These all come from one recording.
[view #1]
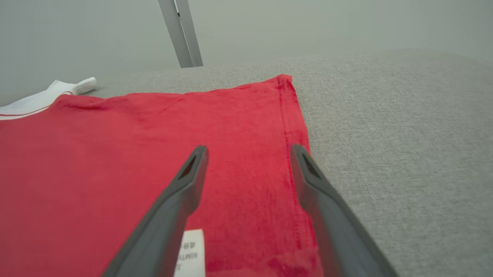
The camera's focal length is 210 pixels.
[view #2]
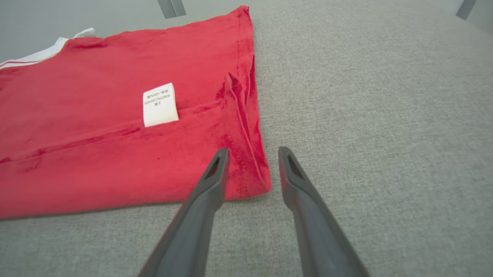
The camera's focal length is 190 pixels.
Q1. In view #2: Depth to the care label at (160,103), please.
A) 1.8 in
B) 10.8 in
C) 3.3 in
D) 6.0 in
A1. D

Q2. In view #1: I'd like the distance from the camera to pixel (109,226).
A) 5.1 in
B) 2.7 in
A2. A

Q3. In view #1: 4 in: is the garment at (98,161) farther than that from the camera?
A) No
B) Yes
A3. B

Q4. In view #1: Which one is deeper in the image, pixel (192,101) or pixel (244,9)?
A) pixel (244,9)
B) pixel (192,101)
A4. A

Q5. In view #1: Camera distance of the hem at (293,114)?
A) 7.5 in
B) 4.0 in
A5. A

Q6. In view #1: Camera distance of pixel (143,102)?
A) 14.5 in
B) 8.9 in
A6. B

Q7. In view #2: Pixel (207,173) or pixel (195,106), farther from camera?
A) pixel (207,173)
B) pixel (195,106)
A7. B

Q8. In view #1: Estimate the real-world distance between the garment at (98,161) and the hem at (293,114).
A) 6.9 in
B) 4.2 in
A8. A

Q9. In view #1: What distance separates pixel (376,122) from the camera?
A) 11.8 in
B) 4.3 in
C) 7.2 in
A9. C

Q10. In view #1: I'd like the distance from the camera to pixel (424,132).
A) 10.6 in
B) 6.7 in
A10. B

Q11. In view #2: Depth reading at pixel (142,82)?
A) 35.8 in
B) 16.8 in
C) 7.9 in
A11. C

